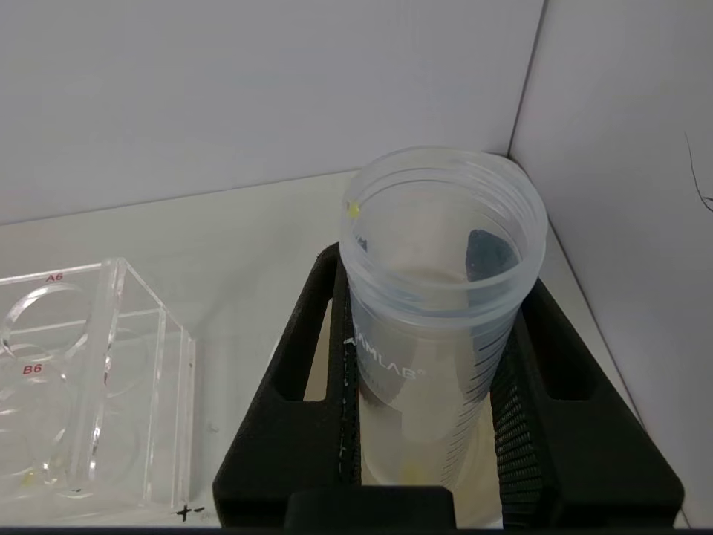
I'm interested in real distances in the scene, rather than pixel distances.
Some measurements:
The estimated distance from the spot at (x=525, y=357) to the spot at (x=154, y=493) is 0.183 m.
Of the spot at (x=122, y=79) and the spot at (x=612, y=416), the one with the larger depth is the spot at (x=122, y=79).
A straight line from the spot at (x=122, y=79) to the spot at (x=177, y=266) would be 0.097 m long.
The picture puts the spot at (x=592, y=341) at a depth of 0.225 m.
